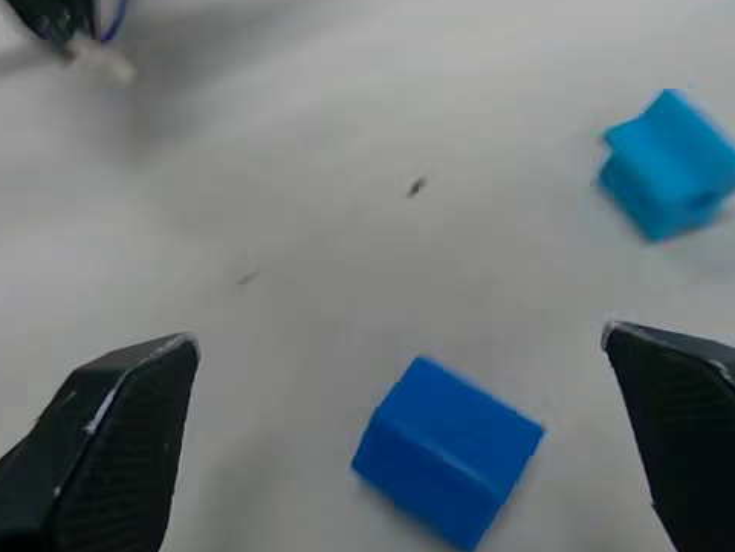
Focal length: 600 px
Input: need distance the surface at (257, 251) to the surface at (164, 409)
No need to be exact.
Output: 94 mm
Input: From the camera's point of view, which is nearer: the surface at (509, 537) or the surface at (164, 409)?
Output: the surface at (164, 409)
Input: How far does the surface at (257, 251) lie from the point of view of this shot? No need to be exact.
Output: 174 mm
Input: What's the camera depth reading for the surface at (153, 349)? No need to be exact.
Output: 86 mm
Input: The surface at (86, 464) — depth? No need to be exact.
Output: 60 mm
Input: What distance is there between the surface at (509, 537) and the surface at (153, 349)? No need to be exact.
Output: 81 mm
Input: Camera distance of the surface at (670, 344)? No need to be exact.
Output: 84 mm
